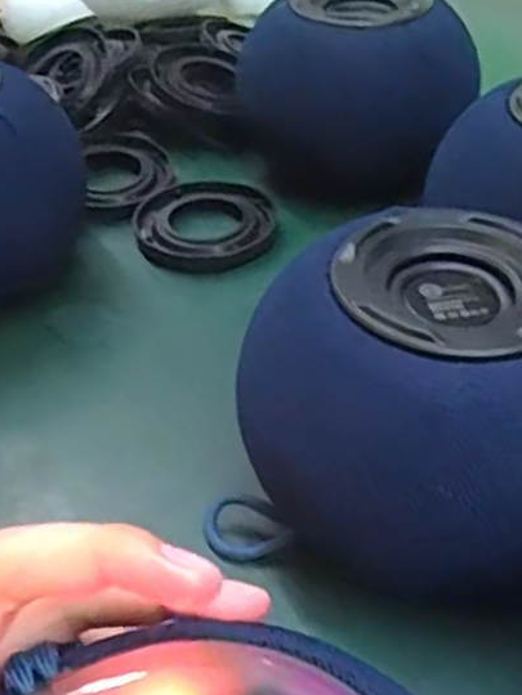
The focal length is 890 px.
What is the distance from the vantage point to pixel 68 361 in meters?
0.405

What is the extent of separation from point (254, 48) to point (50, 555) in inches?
15.29

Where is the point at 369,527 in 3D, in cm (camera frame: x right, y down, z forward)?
(3.5, 5.8, 29.0)

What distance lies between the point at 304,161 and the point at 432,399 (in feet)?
1.114

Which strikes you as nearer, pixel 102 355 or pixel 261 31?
pixel 102 355

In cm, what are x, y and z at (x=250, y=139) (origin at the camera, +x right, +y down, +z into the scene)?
(-0.6, -13.2, 55.6)

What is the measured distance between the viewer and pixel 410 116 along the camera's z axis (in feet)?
1.746

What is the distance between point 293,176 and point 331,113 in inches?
2.32

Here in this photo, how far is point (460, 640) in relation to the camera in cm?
28.4

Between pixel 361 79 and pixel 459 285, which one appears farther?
pixel 361 79

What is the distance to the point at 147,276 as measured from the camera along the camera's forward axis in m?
0.447

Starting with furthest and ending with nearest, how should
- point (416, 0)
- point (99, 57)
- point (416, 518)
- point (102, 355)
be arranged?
point (99, 57) > point (416, 0) > point (102, 355) > point (416, 518)

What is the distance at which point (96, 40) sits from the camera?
21.21 inches

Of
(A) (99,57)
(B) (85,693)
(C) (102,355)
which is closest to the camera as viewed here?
(B) (85,693)

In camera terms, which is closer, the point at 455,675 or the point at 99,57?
the point at 455,675

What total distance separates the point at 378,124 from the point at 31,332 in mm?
256

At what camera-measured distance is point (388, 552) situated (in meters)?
0.288

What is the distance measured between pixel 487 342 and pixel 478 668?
0.343 ft

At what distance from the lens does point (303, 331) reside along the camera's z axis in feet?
0.920

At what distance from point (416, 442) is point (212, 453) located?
14.4cm

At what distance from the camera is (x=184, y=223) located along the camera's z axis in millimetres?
475

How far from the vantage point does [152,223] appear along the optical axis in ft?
1.550

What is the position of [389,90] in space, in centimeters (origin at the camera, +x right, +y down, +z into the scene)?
(7.6, -15.1, 51.3)
